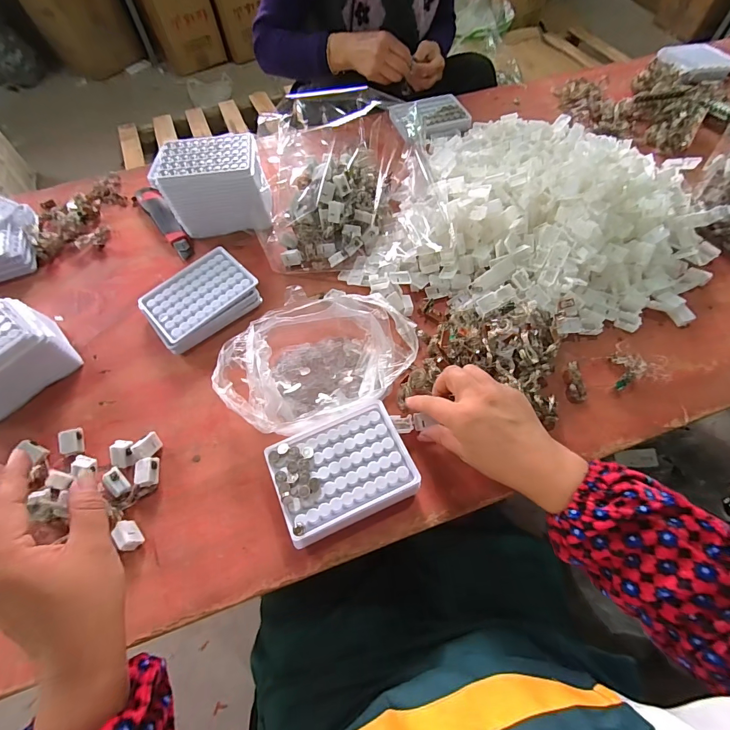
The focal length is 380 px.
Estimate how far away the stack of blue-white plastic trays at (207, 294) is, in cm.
50.0
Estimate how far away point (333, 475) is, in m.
0.363
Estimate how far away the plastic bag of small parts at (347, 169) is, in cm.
51.3
